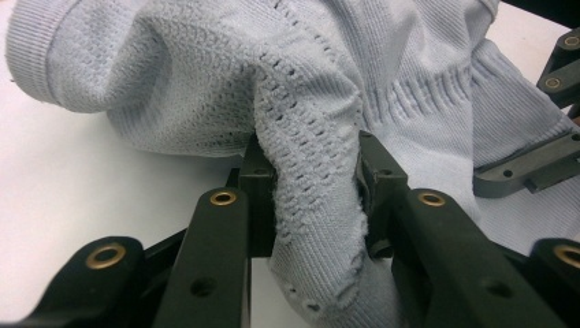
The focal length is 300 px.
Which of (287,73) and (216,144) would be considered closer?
(287,73)

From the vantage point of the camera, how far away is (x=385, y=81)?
4.65 inches

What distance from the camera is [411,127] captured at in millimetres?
120

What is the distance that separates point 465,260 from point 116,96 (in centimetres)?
12.0

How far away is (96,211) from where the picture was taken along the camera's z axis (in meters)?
0.149

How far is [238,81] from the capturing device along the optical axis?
88 mm

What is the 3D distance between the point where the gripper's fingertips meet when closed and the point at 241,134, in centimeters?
2.4

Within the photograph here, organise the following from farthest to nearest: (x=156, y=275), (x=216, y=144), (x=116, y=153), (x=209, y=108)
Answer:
(x=116, y=153) → (x=216, y=144) → (x=209, y=108) → (x=156, y=275)

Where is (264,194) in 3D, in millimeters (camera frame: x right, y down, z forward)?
(-7, 9, 84)

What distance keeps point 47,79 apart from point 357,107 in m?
0.112

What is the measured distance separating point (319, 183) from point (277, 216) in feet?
0.050

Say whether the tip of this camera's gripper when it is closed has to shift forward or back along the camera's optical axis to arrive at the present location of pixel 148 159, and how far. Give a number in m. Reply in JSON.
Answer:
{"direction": "forward", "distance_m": 0.061}

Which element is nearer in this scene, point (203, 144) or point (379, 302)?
point (379, 302)

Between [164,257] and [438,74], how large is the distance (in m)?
0.120

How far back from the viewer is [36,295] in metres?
0.126

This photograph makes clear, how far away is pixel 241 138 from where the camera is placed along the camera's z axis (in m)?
0.113

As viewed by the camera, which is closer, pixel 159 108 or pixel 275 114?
pixel 275 114

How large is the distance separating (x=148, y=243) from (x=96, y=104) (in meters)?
0.069

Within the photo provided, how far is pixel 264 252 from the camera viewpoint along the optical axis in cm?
8.9

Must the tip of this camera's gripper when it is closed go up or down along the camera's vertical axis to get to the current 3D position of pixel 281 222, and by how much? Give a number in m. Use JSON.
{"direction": "down", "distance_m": 0.021}

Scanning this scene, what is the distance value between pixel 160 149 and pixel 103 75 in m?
0.035

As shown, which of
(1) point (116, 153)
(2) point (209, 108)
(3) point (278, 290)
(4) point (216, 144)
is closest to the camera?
(2) point (209, 108)

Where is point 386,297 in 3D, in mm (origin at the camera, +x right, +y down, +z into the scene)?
(27, 38, 84)

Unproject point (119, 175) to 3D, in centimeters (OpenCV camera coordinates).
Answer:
(-9.3, 0.6, 16.1)

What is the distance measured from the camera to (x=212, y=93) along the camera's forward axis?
9.3cm

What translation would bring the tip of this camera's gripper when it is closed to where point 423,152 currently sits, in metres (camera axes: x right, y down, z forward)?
(0.049, 0.000, 0.011)

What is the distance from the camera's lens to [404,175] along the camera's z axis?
82 millimetres
